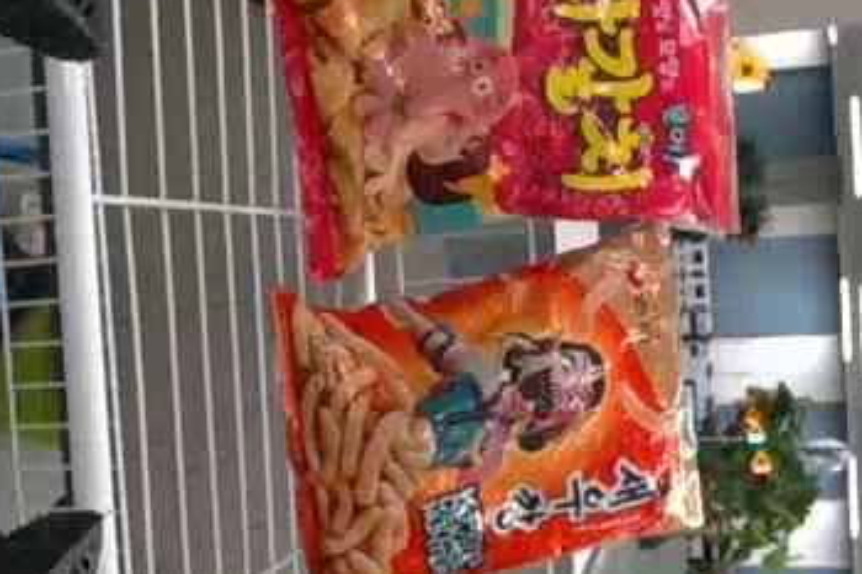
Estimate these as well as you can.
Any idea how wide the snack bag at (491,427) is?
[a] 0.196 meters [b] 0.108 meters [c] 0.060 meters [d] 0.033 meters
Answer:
a
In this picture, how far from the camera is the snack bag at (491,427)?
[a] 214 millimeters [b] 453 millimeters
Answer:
b
